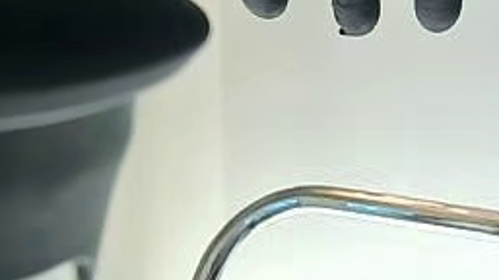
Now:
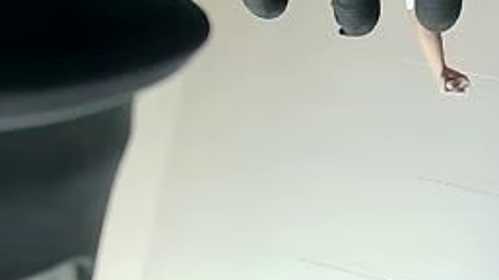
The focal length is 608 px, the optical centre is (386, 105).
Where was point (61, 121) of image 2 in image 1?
on the gripper
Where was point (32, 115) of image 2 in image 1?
on the gripper
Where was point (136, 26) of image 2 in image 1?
on the gripper
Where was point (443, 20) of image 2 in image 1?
on the gripper
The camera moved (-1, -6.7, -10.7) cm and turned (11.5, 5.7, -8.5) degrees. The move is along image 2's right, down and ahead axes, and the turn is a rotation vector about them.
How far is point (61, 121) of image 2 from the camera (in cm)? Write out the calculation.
Same point in image 1: it moves with the camera, so can't triangulate
Depth ≈ 5.6 cm
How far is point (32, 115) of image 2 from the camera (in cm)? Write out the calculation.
Same point in image 1: it moves with the camera, so can't triangulate
Depth ≈ 5.3 cm
